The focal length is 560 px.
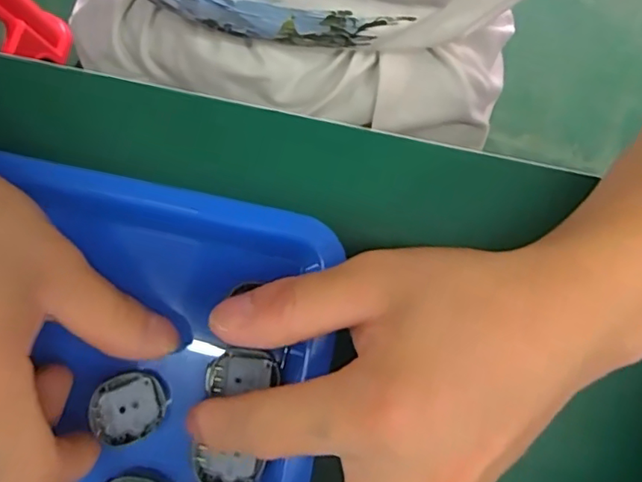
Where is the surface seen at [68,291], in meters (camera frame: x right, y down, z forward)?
(-0.087, 0.016, 0.190)

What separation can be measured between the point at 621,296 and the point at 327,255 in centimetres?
10.2

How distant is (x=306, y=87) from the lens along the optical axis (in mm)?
357

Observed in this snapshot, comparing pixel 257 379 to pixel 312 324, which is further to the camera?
pixel 257 379

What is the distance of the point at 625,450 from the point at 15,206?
265 millimetres

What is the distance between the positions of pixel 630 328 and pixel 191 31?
292 mm

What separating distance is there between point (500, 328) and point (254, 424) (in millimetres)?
83

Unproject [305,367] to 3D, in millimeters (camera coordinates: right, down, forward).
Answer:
(-7, 47, 224)

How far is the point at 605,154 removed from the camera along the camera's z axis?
990 millimetres

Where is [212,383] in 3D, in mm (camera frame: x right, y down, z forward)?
(-44, 55, 233)

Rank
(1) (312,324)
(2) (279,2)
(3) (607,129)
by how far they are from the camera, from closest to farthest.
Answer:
(1) (312,324) → (2) (279,2) → (3) (607,129)

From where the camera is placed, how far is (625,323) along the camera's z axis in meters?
0.197

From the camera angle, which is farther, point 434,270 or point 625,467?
point 625,467

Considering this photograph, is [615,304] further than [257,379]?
No

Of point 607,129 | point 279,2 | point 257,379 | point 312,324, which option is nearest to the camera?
point 312,324

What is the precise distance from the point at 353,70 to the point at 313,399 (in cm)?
22.7

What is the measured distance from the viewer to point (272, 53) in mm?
346

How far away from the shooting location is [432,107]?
0.360m

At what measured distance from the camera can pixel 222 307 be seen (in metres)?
0.195

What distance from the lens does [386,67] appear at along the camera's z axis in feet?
1.137

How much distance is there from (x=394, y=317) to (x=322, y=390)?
0.032 m

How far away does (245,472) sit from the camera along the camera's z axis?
0.231 m

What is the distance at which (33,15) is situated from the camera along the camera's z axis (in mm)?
855
